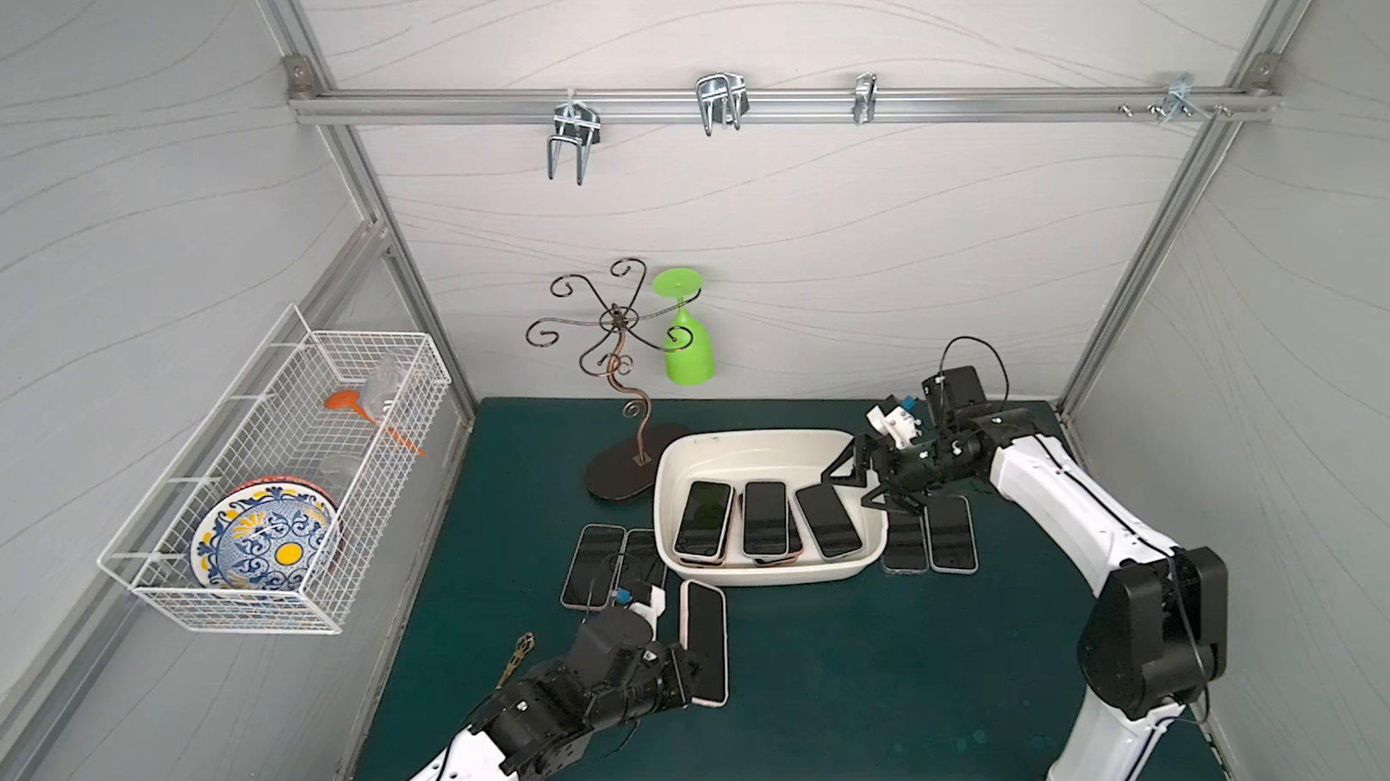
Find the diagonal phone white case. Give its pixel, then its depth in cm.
(951, 543), 102.3 cm
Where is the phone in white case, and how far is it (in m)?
(897, 556), 1.012 m
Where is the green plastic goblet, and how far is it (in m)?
(690, 355), 1.012 m
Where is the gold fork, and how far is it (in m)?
(527, 643), 0.928 m
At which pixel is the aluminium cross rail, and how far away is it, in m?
(310, 105), 0.788 m
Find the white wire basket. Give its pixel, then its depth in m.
(267, 513), 0.631 m
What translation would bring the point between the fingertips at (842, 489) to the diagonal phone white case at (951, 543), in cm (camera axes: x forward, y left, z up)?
15.0, -20.0, -9.4
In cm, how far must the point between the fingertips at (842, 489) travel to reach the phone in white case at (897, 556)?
21.0
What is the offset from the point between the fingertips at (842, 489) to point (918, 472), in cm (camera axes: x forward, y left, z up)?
-10.4, -7.7, 2.5
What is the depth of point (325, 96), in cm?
80.5
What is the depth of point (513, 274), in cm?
102.1
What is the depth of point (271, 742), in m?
0.751
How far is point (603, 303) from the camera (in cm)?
93.4
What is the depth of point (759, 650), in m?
0.915
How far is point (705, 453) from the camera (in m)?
1.086
